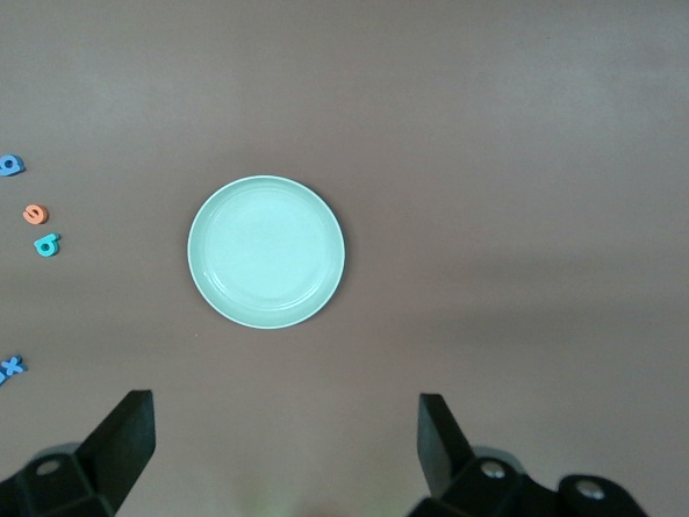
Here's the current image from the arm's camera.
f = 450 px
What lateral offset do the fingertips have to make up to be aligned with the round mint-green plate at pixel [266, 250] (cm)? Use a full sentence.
Taken left-right from the claw, the round mint-green plate at pixel [266, 250] is located 5.5 cm to the left.
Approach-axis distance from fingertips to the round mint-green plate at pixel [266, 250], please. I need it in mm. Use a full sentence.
Ignoring sideways offset, the round mint-green plate at pixel [266, 250] is ahead of the fingertips along the gripper's axis by 427 mm.
